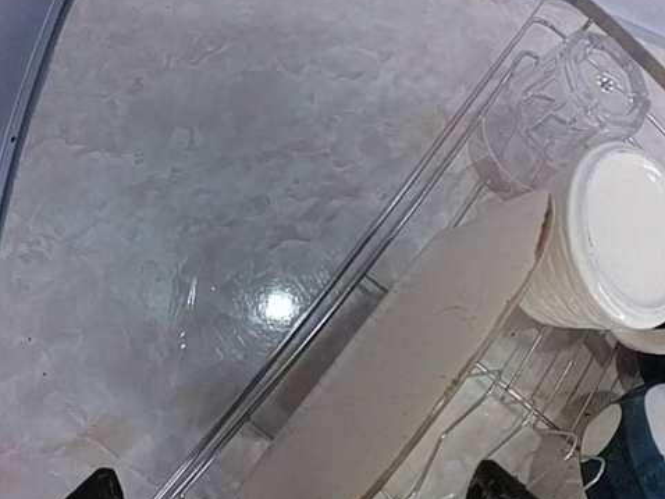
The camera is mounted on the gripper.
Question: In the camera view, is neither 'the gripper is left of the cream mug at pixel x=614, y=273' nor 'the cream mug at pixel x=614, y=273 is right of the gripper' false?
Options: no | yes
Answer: yes

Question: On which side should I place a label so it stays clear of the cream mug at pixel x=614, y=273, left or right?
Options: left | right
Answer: left

